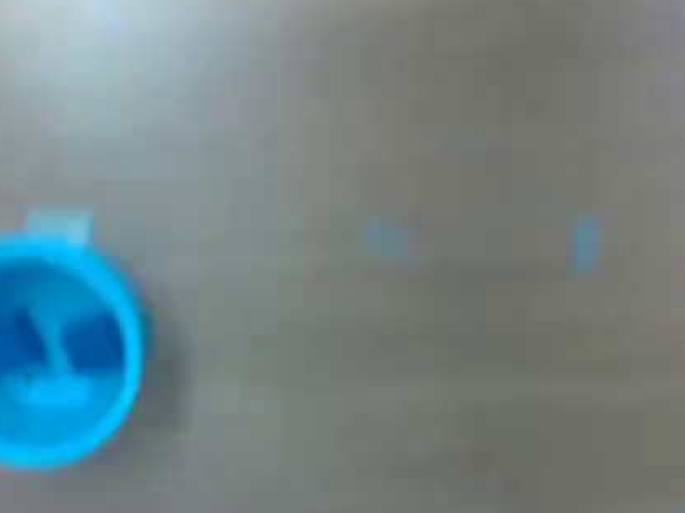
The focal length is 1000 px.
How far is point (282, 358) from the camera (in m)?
0.50
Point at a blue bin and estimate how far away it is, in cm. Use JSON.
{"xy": [31, 346], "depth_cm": 49.5}
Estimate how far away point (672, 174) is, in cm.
46.6
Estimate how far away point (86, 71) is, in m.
0.47
